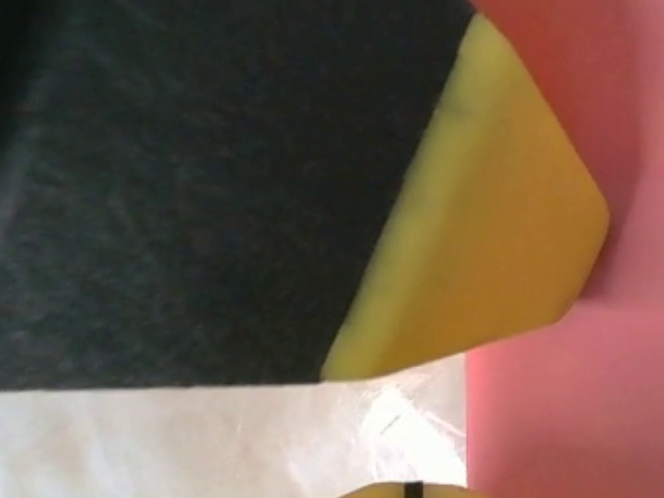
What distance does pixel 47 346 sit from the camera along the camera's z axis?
0.066 m

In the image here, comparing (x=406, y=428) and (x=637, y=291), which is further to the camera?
(x=406, y=428)

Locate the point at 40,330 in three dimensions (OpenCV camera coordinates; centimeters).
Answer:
(-2.3, 0.7, 6.5)

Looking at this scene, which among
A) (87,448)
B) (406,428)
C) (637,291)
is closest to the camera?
(637,291)

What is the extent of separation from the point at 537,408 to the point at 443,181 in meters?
0.047

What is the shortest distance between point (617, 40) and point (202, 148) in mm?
61

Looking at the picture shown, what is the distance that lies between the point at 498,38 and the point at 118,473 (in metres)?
0.120

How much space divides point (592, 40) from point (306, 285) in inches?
2.27

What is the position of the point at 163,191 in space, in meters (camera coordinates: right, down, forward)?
(-0.013, -0.005, 0.063)

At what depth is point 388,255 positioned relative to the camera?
0.067m

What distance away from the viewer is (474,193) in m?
0.068

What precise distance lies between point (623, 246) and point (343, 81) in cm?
5.0

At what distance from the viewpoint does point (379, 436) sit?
11.6cm

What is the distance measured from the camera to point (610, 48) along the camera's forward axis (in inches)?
3.84

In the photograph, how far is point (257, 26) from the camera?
6.1cm

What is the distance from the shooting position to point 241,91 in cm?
6.2

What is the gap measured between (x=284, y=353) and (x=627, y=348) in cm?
4.8

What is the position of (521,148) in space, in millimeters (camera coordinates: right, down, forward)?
(18, -9, 70)

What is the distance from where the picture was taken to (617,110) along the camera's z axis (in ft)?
0.315

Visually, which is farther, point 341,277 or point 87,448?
point 87,448

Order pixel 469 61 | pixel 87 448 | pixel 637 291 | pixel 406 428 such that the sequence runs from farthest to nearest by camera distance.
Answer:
pixel 87 448 > pixel 406 428 > pixel 637 291 > pixel 469 61

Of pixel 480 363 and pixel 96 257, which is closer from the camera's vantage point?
pixel 96 257

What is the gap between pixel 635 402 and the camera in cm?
9.2
